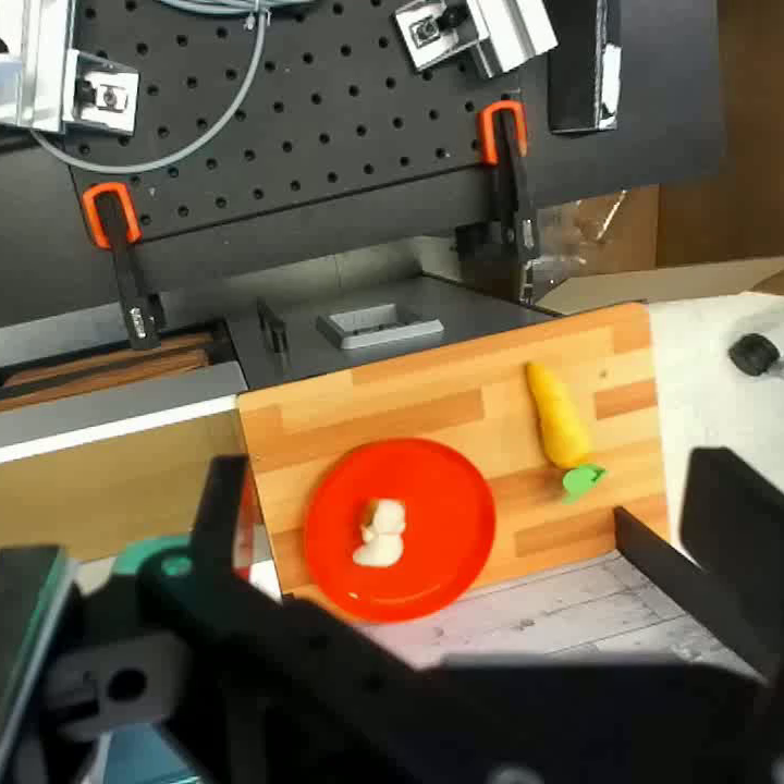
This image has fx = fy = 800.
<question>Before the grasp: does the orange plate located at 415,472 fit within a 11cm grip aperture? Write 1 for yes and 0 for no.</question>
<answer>0</answer>
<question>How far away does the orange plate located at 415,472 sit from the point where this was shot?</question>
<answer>75cm</answer>
